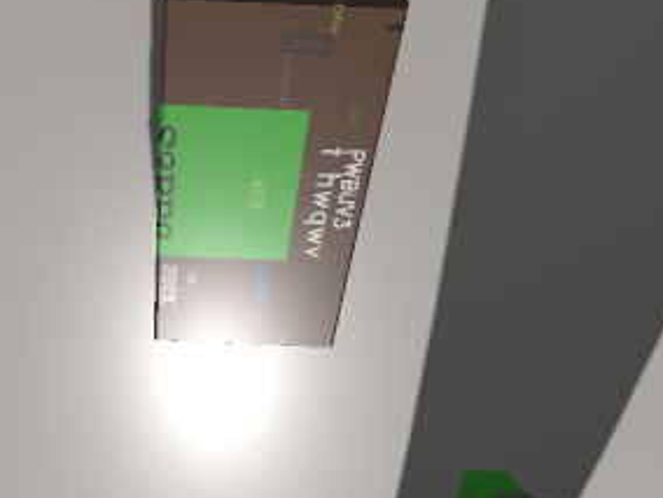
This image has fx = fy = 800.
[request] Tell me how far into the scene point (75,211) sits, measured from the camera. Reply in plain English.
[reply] That's 18.4 cm.
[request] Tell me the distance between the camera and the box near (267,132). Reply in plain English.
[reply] Around 14.1 cm.
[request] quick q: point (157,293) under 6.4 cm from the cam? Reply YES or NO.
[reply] NO
